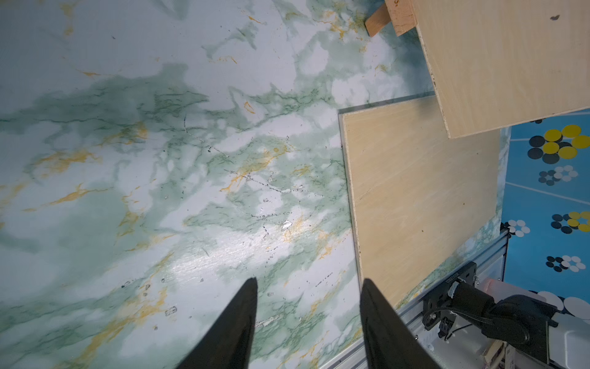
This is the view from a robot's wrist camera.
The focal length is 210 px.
Does the plywood board at (422,180) lie on the left-hand or right-hand side of the gripper?
1: right
2: left
1
How far ahead, along the approach direction, is the plywood board at (422,180) from the gripper fingers?
1: 81.6 cm
2: 36.1 cm
3: 24.0 cm
4: 54.3 cm
3
